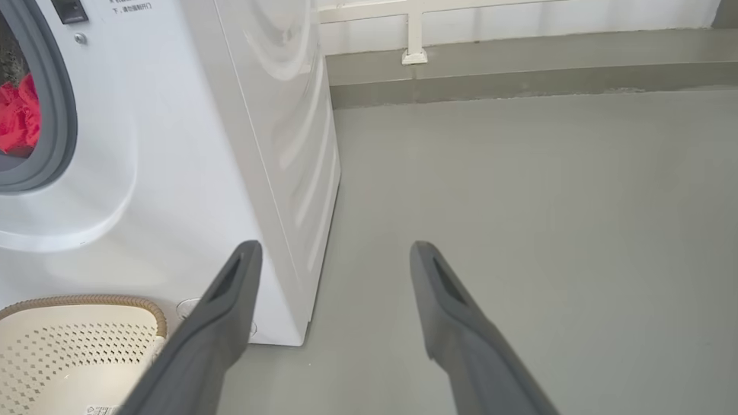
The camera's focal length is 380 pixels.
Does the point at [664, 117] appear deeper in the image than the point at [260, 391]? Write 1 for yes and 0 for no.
1
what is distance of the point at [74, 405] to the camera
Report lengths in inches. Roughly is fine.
19 inches
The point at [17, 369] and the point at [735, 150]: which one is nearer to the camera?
the point at [17, 369]
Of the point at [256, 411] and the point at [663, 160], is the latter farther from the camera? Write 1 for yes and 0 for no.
1
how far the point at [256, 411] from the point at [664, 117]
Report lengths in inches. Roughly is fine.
39 inches
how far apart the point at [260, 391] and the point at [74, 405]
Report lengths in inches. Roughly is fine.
11 inches
